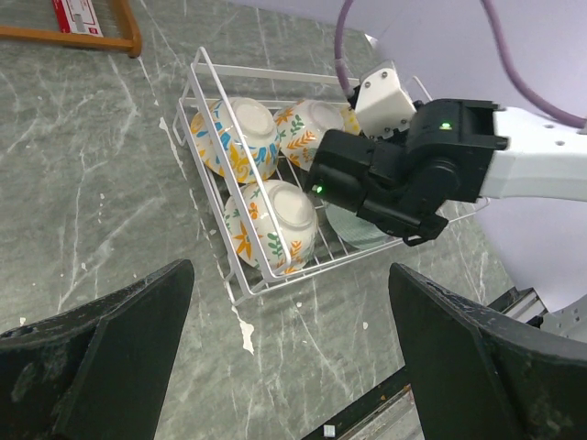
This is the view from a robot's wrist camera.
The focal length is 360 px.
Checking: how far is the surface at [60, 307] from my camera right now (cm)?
Estimated at 33 cm.
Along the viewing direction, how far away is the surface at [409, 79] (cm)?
Looks like 88 cm.
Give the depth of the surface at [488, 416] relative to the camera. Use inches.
3 in from the camera.
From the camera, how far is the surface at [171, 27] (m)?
Around 0.57 m.
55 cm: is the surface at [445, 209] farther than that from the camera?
Yes.
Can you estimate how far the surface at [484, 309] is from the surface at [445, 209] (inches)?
I get 27 in.
